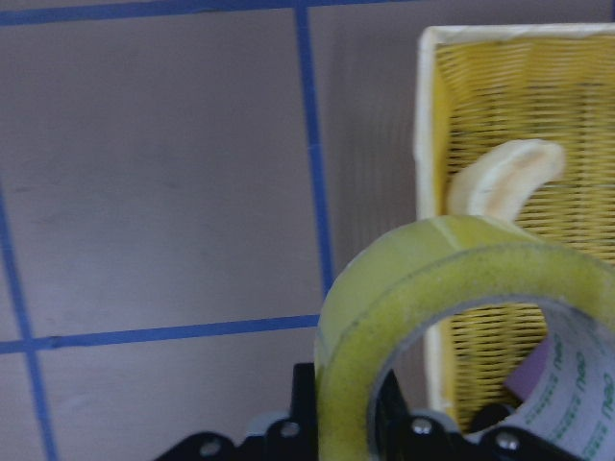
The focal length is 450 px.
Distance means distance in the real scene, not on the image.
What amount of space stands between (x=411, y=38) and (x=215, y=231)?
202mm

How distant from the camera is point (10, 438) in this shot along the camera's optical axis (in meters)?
0.36

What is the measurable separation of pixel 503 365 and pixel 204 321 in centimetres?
24.2

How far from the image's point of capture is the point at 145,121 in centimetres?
32.4

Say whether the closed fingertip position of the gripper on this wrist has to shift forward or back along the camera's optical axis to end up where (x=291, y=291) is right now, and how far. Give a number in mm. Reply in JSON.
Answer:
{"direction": "forward", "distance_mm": 189}

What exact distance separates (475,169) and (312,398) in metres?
0.22

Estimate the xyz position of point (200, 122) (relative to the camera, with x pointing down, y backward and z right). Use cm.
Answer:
(-7.9, -32.6, -8.0)

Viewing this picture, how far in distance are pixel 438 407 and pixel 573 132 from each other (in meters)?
0.23

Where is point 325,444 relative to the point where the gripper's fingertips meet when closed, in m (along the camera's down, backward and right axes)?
(0.006, 0.027, -0.007)

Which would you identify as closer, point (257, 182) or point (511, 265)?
point (511, 265)

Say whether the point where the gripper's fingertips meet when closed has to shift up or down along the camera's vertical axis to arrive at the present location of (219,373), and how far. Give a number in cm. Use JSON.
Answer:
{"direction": "down", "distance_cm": 5.6}

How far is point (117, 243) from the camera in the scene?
33.7 centimetres

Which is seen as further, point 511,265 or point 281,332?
point 281,332

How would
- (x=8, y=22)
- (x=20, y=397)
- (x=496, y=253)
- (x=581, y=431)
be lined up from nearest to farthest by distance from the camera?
(x=496, y=253), (x=581, y=431), (x=8, y=22), (x=20, y=397)

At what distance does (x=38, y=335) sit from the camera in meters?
0.34

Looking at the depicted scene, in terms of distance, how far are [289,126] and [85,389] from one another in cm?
26.2

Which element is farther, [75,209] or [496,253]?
[75,209]

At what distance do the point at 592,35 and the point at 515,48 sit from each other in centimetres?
4.6

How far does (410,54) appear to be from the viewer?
326mm

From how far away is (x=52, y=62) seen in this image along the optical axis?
12.38 inches

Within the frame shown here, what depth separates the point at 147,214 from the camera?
334mm

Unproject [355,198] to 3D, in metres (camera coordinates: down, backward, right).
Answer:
(-0.025, -0.340, 0.035)

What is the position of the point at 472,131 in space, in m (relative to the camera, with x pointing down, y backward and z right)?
(-0.075, -0.335, 0.122)

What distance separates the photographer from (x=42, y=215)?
33.1 cm

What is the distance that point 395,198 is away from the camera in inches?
13.45

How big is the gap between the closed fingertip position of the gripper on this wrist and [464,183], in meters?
0.20

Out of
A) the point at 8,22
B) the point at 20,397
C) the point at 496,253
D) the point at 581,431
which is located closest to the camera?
the point at 496,253
